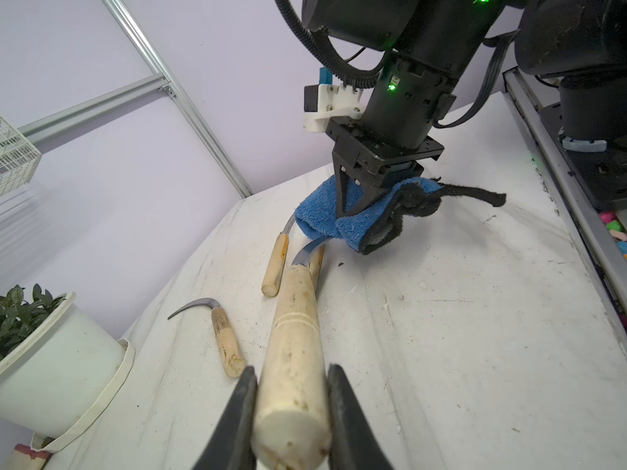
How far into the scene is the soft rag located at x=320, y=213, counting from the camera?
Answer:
That's 31.8 cm.
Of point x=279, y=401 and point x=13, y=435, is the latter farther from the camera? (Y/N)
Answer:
Y.
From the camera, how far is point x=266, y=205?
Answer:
Around 68.3 cm.
